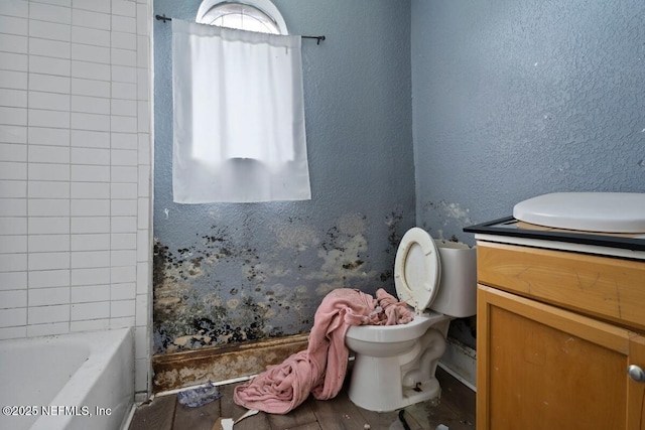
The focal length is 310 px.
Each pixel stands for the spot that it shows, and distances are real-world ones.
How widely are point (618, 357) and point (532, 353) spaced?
18 cm

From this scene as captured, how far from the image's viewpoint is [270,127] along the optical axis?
1.63 metres

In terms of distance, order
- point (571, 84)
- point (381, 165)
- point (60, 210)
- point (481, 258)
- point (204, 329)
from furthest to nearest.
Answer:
point (381, 165), point (204, 329), point (60, 210), point (571, 84), point (481, 258)

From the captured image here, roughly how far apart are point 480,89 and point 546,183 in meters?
0.57

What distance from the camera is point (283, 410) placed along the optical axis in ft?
4.38

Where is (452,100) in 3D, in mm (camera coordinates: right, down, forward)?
(699, -620, 1656)

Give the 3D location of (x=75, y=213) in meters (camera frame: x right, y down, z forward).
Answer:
(-1.08, 0.00, 1.34)

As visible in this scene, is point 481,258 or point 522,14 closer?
point 481,258

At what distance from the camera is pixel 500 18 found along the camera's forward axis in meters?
1.38

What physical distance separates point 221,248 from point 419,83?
1537 mm

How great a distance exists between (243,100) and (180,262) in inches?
35.0

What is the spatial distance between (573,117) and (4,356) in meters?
2.31

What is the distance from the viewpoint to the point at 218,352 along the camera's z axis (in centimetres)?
159

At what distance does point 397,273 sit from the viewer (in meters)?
1.61

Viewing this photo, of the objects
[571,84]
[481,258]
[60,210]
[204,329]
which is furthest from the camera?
[204,329]

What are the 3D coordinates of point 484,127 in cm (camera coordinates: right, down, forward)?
(77, -42, 146)

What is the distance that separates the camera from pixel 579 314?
672 millimetres

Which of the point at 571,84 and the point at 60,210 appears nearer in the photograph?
the point at 571,84

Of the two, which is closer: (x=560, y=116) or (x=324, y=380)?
(x=560, y=116)

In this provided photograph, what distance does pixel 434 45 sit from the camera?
1.78 metres

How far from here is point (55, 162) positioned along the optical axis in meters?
1.32

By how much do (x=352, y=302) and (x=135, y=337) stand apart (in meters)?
1.02

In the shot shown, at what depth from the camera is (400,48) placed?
195 cm
